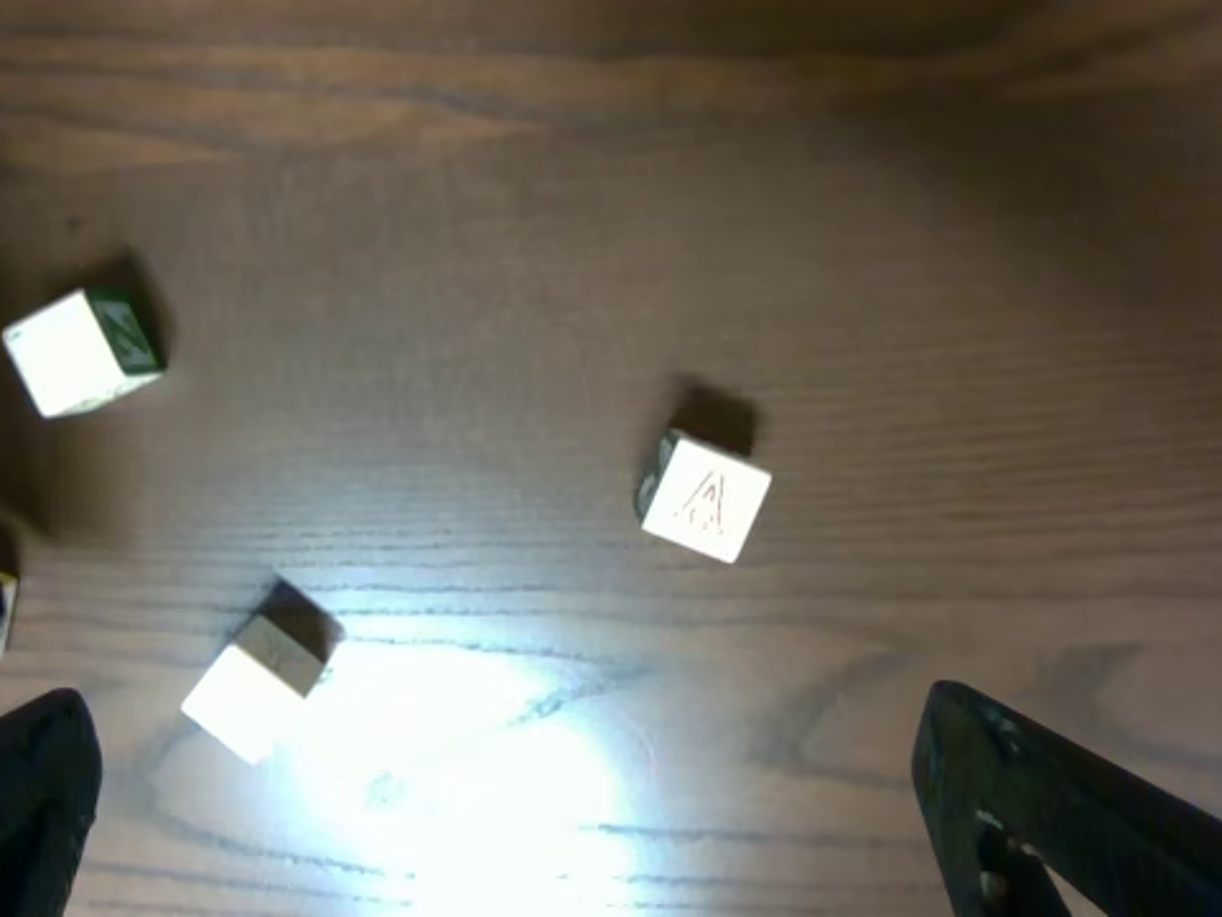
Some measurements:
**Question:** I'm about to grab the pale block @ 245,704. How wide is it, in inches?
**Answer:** Approximately 1.3 in.

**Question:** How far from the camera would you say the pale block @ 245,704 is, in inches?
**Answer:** The camera is 10.4 in from the pale block @ 245,704.

